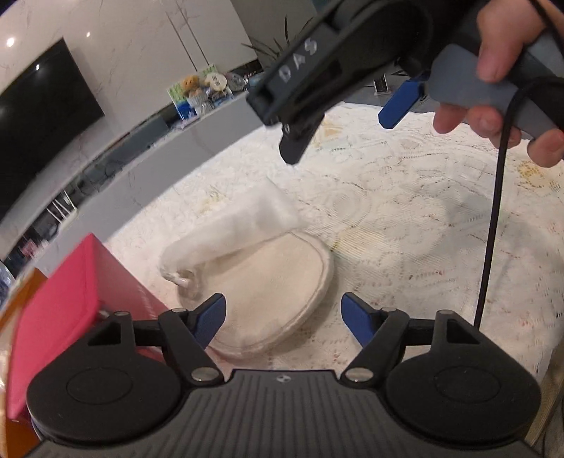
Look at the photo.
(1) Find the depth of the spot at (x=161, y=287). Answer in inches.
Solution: 11.3 in.
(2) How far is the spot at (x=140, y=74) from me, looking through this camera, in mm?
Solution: 1332 mm.
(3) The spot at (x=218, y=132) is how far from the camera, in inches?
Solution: 62.6 in.
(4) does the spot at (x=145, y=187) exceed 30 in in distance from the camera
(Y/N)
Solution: Y.
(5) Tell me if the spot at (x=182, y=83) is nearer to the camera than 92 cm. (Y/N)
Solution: N.
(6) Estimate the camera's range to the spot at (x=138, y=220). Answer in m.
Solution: 0.460 m.
